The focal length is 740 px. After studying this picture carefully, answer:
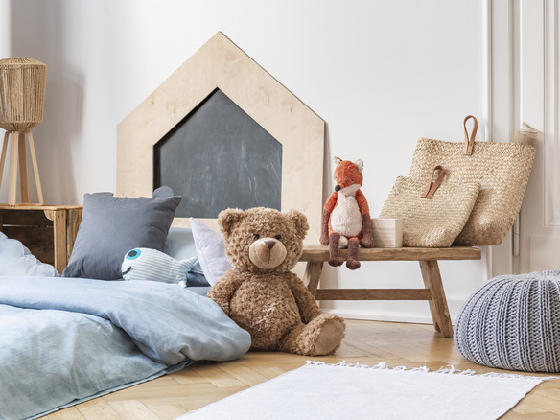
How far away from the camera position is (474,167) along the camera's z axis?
2.85 m

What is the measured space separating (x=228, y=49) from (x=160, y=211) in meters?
0.87

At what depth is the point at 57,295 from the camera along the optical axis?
7.08 feet

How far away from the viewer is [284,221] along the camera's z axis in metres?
2.43

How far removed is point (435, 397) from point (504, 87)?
1.57 metres

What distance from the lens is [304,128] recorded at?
3220 mm

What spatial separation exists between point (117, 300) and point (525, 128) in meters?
1.71

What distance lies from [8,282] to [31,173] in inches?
64.6

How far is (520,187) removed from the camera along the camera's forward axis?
2.78 meters

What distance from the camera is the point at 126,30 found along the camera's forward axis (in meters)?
3.62

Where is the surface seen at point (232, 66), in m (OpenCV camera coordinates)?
(-0.22, -0.65, 3.36)

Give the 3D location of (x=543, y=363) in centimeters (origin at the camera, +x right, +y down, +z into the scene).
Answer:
(73, 43, 203)

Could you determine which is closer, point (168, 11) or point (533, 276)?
point (533, 276)

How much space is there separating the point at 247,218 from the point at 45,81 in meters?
1.70

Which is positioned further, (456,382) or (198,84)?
(198,84)

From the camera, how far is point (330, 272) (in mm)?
3188

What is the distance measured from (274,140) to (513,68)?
3.45ft

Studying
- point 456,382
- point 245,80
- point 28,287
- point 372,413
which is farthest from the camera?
point 245,80

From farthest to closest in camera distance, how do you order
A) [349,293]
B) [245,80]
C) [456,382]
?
[245,80] → [349,293] → [456,382]

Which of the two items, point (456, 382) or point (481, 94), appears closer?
point (456, 382)

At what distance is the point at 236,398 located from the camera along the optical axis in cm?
175

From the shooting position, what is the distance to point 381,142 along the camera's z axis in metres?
3.10

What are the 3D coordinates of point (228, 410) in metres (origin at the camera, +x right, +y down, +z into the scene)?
(-0.11, 0.45, 1.64)
